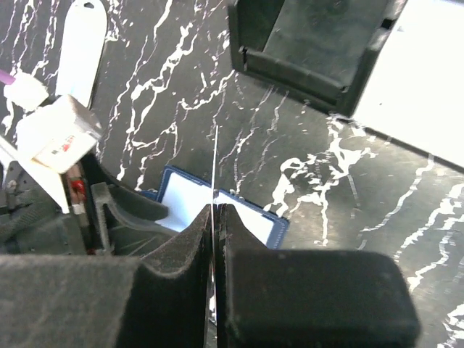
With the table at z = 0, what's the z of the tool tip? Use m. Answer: 0.153
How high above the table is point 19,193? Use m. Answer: 0.154
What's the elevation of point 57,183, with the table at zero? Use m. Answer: 0.154
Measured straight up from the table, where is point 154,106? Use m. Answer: 0.000
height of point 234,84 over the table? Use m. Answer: 0.000
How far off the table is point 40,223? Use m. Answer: 0.152
